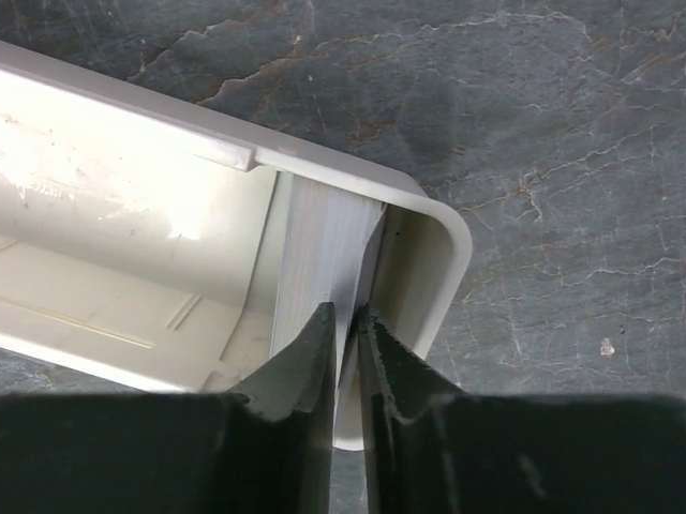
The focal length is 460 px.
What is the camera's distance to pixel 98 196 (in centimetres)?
20.1

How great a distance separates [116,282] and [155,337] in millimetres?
43

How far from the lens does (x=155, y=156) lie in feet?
0.63

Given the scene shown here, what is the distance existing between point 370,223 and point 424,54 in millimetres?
85

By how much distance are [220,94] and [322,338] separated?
0.12 meters

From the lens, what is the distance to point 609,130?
0.18 meters

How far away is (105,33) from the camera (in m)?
0.18

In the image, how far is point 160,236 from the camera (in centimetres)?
20.6

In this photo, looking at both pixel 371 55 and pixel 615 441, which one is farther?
pixel 371 55

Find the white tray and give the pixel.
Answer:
[167, 140]

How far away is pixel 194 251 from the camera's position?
20.7 cm

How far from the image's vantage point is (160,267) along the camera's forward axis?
0.694ft

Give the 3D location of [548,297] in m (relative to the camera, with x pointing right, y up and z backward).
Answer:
(0.093, -0.018, -0.207)

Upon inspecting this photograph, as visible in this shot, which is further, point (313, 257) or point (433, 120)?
point (433, 120)

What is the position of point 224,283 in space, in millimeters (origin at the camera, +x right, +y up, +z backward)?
(-54, -12, -211)

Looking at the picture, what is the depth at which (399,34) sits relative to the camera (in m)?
0.17

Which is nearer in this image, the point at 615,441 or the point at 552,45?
the point at 615,441

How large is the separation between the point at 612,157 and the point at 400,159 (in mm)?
85
